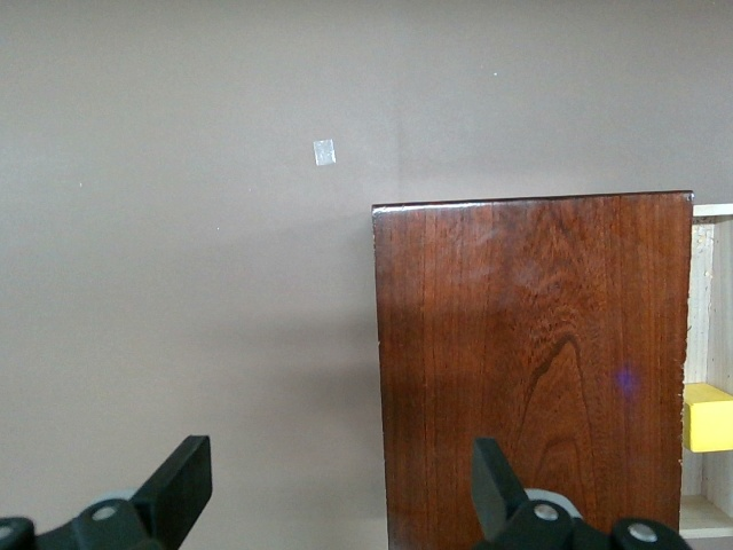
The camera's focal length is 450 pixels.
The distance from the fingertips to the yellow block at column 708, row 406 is 41.7 cm.
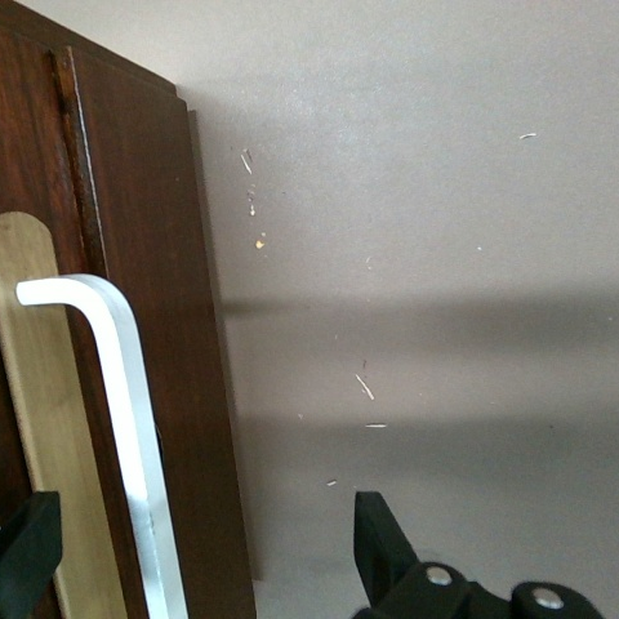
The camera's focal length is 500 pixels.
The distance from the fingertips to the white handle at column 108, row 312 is 7.1 cm.
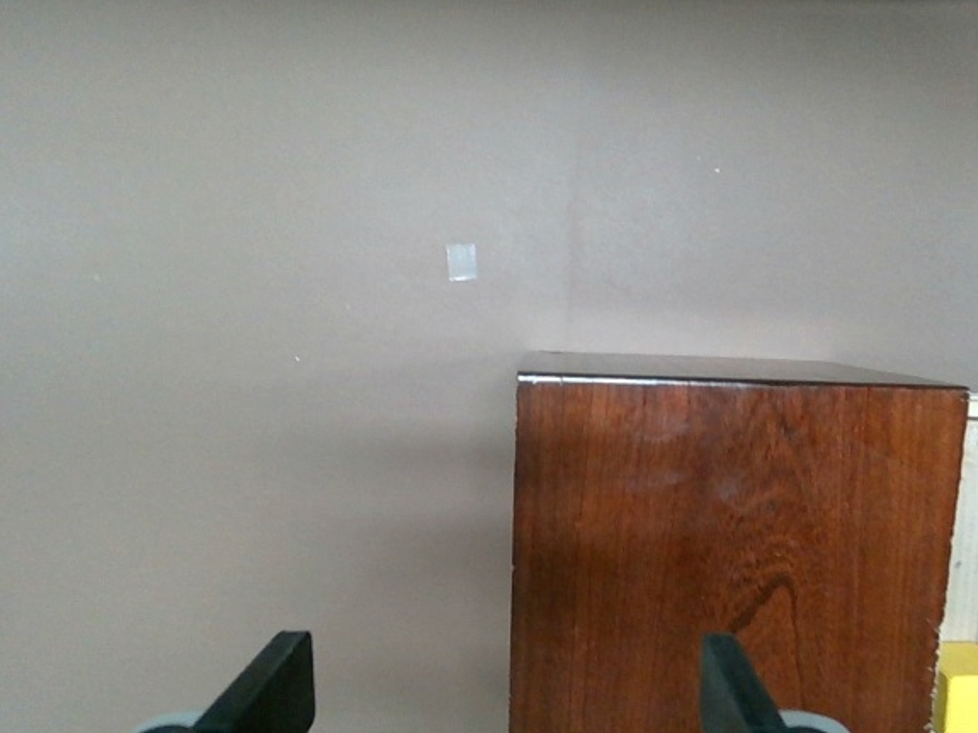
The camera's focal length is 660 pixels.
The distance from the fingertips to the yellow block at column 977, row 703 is 42.6 cm.
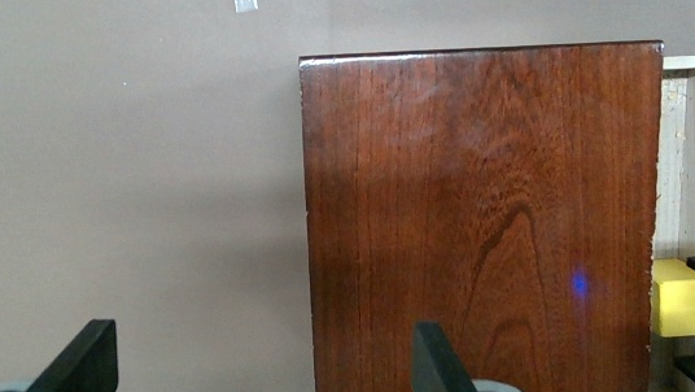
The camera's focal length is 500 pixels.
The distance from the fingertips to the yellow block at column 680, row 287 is 41.7 cm.
